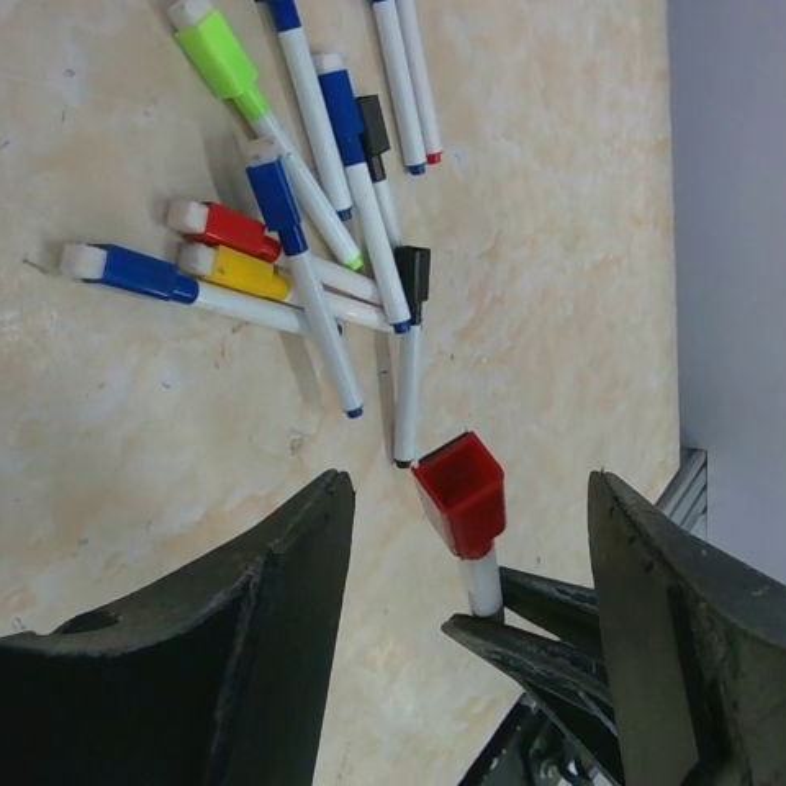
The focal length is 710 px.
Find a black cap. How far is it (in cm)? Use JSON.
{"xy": [410, 254], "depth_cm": 30.4}
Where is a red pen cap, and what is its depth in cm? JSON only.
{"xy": [457, 474], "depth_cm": 12.6}
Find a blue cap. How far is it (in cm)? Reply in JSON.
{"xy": [140, 274], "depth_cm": 21.0}
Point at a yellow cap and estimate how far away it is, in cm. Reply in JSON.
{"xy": [244, 274], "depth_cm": 24.3}
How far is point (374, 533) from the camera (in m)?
0.337
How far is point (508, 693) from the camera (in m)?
0.472
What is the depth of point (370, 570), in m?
0.339
